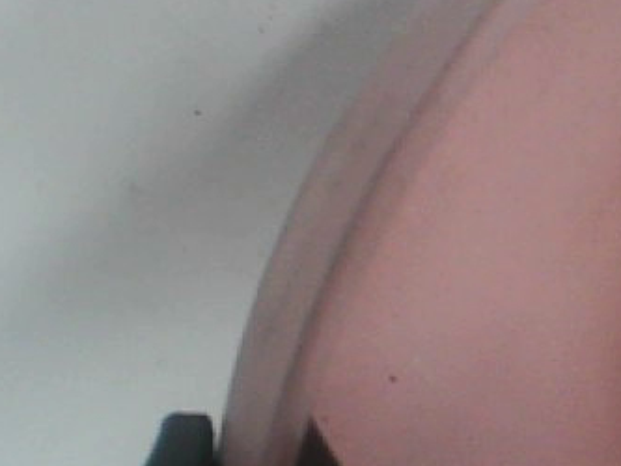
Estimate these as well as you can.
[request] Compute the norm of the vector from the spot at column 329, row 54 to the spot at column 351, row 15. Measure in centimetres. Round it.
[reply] About 1 centimetre apart.
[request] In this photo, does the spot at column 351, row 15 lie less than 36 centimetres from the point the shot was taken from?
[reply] yes
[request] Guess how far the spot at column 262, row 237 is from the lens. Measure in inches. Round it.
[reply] Its depth is about 9 inches.
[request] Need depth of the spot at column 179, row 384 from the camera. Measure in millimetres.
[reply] The depth is 239 millimetres.
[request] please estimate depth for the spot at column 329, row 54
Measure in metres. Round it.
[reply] It's roughly 0.24 metres from the lens.
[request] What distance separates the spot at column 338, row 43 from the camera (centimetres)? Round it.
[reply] Estimated at 24 centimetres.
